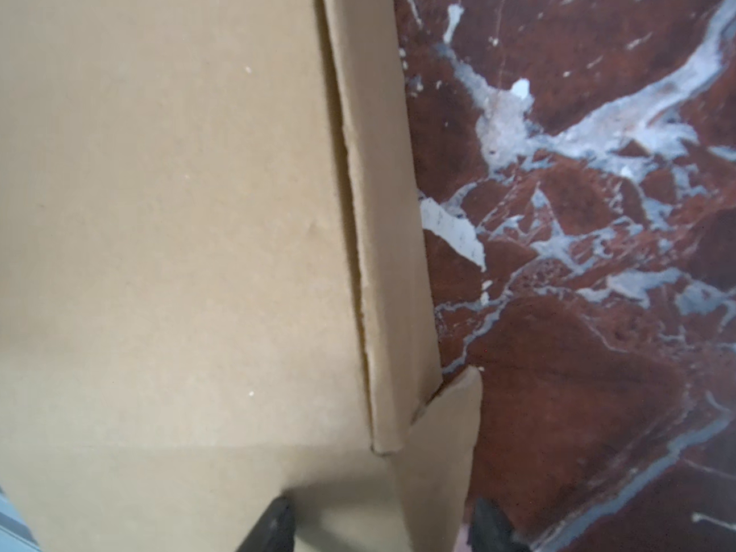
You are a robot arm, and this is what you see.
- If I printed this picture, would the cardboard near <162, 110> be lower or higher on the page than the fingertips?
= higher
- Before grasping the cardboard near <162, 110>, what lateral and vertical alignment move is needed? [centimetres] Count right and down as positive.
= [-5.4, -8.4]
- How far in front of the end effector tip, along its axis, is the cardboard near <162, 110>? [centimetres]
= 3.9
